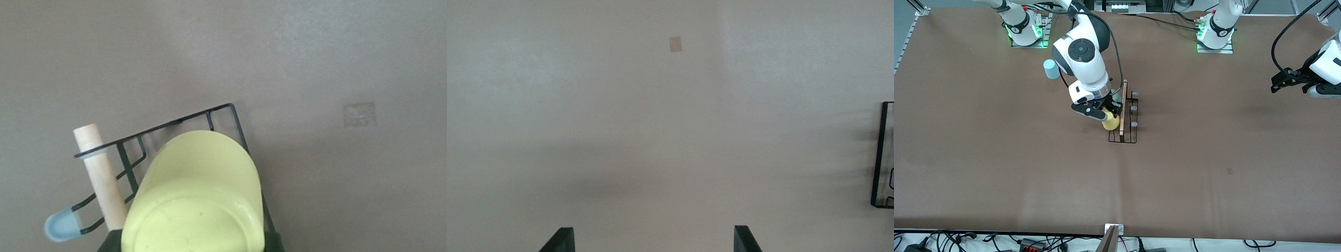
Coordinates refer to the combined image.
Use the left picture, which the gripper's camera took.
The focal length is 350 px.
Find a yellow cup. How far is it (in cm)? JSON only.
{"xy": [193, 241], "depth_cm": 13.2}
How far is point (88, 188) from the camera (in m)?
0.390
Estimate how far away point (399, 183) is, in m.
0.335
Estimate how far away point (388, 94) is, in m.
0.330
